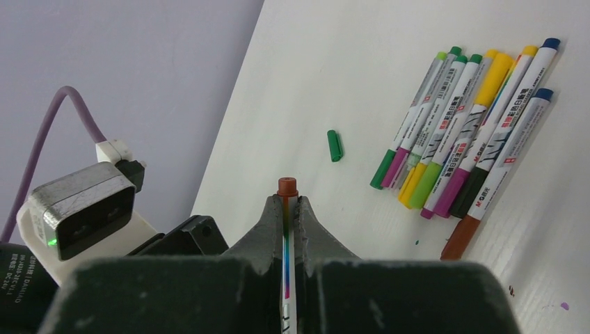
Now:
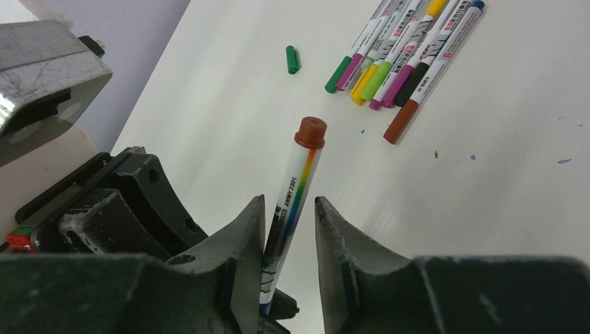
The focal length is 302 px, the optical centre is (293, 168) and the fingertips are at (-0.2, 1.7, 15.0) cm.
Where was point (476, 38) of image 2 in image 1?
[548, 137]
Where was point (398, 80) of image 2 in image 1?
[451, 187]
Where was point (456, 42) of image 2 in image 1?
[519, 144]
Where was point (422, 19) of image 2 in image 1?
[472, 109]
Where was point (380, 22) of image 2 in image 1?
[422, 111]
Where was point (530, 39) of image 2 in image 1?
out of view
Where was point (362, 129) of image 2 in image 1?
[416, 239]
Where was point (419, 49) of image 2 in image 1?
[472, 148]
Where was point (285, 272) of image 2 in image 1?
out of view
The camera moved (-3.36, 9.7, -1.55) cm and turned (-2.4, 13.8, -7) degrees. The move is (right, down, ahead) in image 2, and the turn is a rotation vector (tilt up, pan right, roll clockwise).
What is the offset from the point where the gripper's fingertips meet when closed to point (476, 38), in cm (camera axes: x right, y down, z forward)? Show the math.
Match in image 1: (548, 137)
Lens distortion: small
With the camera's turn undone = (548, 137) rotated by (2.4, -13.8, 7) degrees = (446, 152)
Parallax in y = 152 − 38 = 114 px
Pixels from centre = 152 − 168 = -16 px
Depth = (focal length × move down − pixels from centre × move ahead) ÷ parallax = (302 × 9.7 − (-16) × (-1.55)) ÷ 114 = (2929.4 − 24.8) ÷ 114 = 2904.6 ÷ 114 = 25.5 cm
Right of the camera ≈ 15.7 cm
Down from the camera ≈ -11.1 cm
From the fingertips = (right, down, depth) − fingertips = (15.7, -11.1, 25.5) − (-0.2, 1.7, 15.0) = (15.9, -12.8, 10.5) cm
Would the fingertips close on that exact spot? no
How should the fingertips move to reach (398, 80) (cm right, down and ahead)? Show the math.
Match in image 1: (451, 187)
Lens distortion: small
With the camera's turn undone = (451, 187) rotated by (2.4, -13.8, 7) degrees = (365, 186)
Parallax in y = 186 − 80 = 106 px
Pixels from centre = 186 − 168 = 18 px
Depth = (focal length × move down − pixels from centre × move ahead) ÷ parallax = (302 × 9.7 − 18 × (-1.55)) ÷ 106 = (2929.4 − (-27.9)) ÷ 106 = 2957.3 ÷ 106 = 27.9 cm
Right of the camera = (x − centre x) × depth ÷ focal length = (398 − 293) × 27.9 ÷ 302 = 9.7 cm
Down from the camera = (y − centre y) × depth ÷ focal length = (80 − 168) × 27.9 ÷ 302 = -8.1 cm
From the fingertips = (right, down, depth) − fingertips = (9.7, -8.1, 27.9) − (-0.2, 1.7, 15.0) = (9.9, -9.8, 12.9) cm
Would the fingertips close on that exact spot? no
